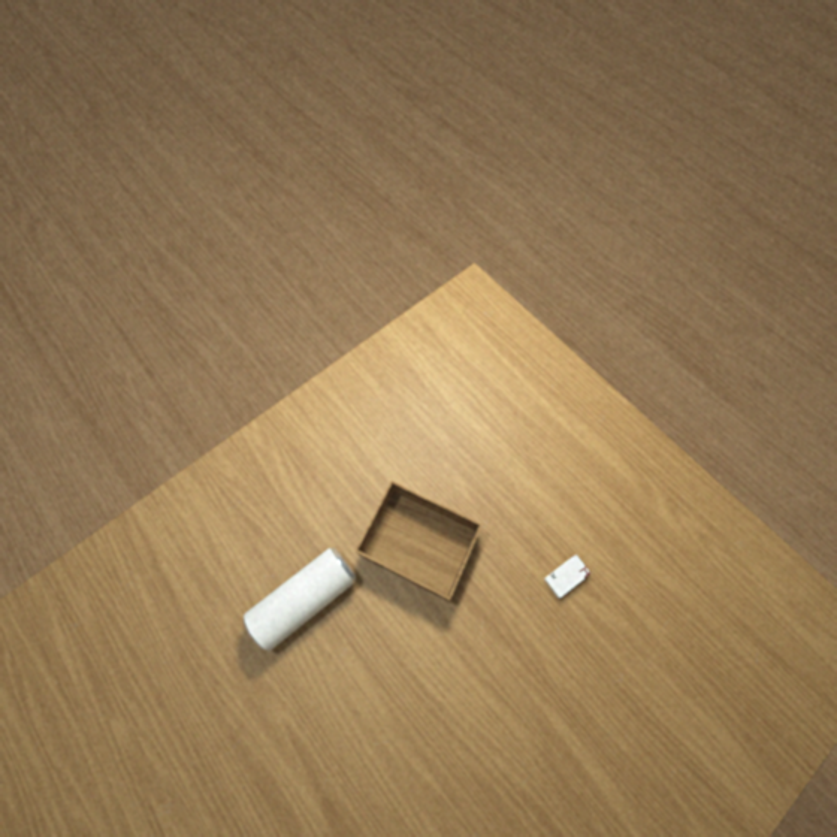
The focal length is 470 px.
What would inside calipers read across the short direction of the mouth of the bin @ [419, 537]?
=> 95 mm
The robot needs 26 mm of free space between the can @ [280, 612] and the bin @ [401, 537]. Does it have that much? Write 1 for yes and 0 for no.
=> 0
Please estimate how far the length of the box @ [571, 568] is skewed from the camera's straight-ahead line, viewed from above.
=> 55 deg
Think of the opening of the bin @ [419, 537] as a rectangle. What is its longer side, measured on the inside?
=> 124 mm
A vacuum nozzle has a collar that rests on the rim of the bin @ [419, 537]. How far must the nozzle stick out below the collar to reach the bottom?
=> 47 mm
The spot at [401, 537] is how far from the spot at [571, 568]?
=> 226 mm
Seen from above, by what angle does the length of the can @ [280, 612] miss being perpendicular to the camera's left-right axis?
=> 51 deg
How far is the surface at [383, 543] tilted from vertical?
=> 90 deg
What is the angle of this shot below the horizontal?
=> 68 deg
